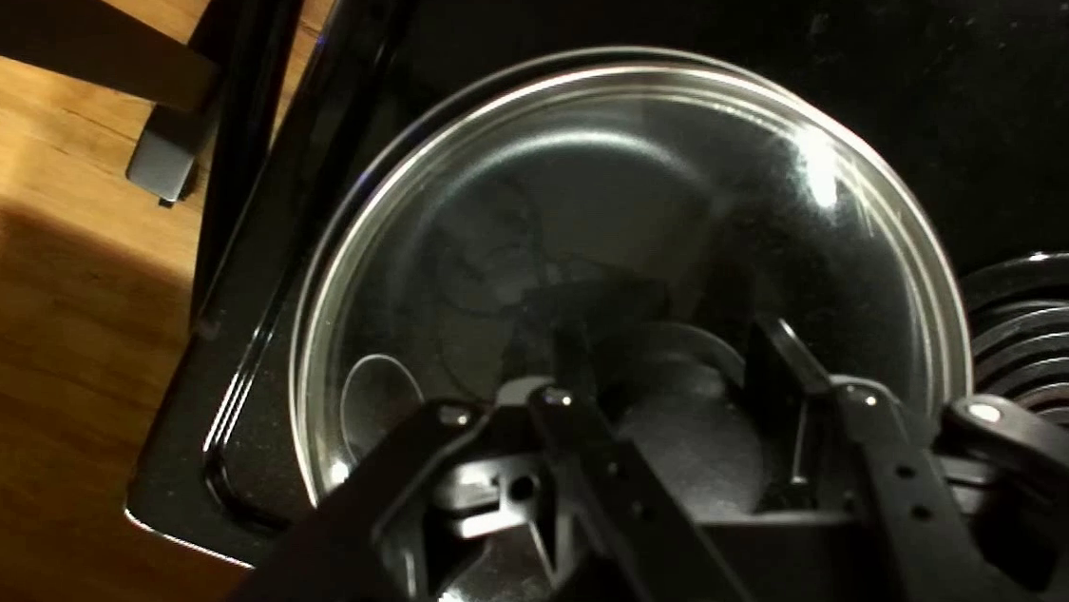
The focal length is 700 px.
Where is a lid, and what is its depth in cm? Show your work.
Position in the image: (638, 194)
Edge pixels: (305, 296), (921, 212)
Size in the image = √((921 − 305)² + (296 − 212)²) = 622 px
True size ≈ 16.7 cm
Depth = focal length × true size / size in the image = 700 × 16.7 / 622 = 18.8 cm
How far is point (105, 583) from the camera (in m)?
1.217
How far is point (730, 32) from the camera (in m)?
0.292
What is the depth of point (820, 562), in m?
0.090
